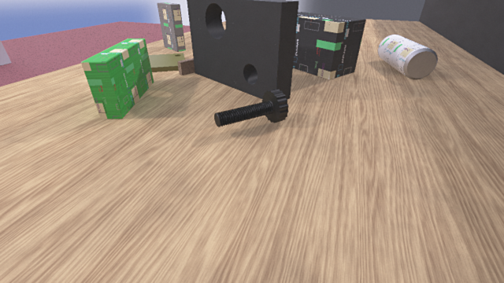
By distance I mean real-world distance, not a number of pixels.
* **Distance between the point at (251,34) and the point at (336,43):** 15.7 centimetres
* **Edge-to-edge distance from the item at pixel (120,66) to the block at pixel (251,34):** 7.7 centimetres
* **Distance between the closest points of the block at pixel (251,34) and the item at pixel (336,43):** 11.3 centimetres
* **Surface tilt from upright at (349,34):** 0°
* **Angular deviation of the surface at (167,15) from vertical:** 0°
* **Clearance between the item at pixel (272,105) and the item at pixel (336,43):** 17.3 centimetres
